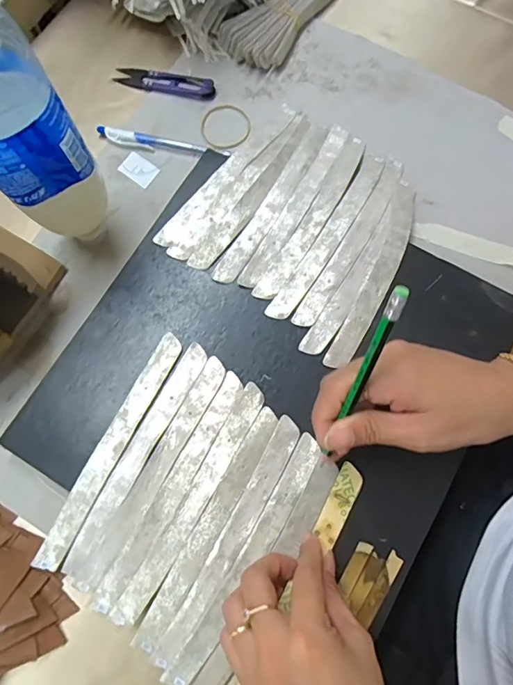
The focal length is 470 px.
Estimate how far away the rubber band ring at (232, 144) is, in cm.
44.0
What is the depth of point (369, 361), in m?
0.262
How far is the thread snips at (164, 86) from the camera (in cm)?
45.3
